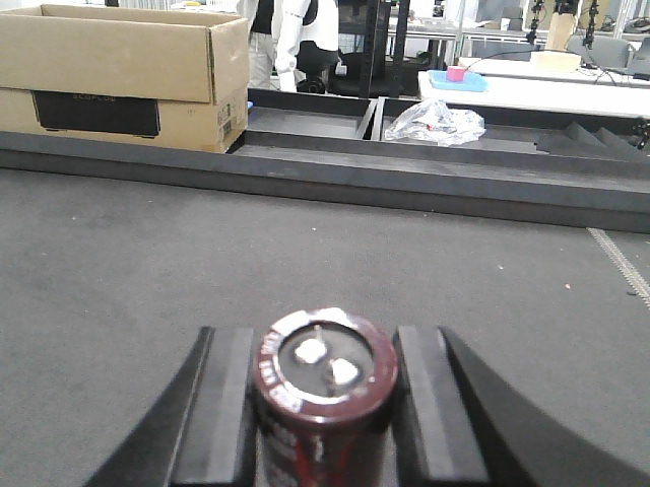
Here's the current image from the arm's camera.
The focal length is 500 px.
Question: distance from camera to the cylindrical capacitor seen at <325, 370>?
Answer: 9.5 centimetres

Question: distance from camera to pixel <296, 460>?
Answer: 9.5 centimetres

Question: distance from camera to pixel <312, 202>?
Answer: 95.5 centimetres

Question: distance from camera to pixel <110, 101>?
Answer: 96.3 centimetres

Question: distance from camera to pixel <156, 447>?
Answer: 7.6 centimetres

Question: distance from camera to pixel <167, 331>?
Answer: 61.2 centimetres

